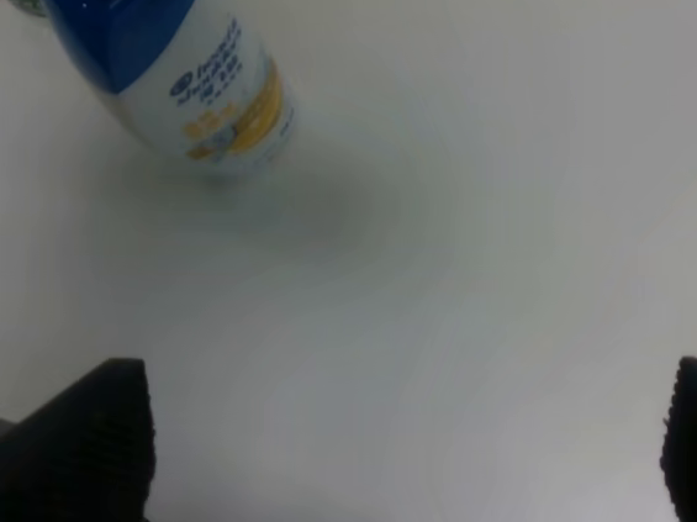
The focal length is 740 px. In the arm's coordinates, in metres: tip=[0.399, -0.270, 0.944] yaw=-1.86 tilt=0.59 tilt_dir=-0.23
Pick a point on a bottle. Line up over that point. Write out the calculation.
Bottle: at (149, 22)
Going straight down, the gripper lands at: (422, 395)
Error right in the picture ≈ -0.070 m
Error up in the picture ≈ 0.098 m
Picture right, in the arm's axes = (cos(yaw), sin(yaw)) = (cos(-1.86), sin(-1.86)) = (-0.285, -0.958)
Picture up, in the arm's axes = (-sin(yaw), cos(yaw)) = (0.958, -0.285)
Move = error right × picture right + error up × picture up = -0.070 × (-0.285, -0.958) + 0.098 × (0.958, -0.285) = (0.114, 0.039) m
Goal = tip + move = (0.399, -0.270) + (0.114, 0.039) = (0.513, -0.231) m
Length of the move = √(0.114² + 0.039²) = 0.120 m
Lined up before the move (within 0.02 m)? 0.120 ≥ 0.02, so no
